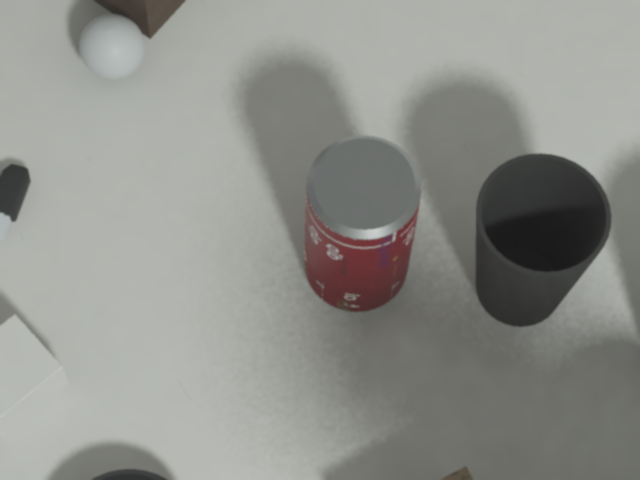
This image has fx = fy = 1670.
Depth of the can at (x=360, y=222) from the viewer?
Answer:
94.4 cm
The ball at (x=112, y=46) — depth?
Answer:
108.0 cm
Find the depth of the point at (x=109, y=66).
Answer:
108.6 cm
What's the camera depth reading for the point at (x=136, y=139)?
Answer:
109.8 cm
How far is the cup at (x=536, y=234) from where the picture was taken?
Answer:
104.9 cm
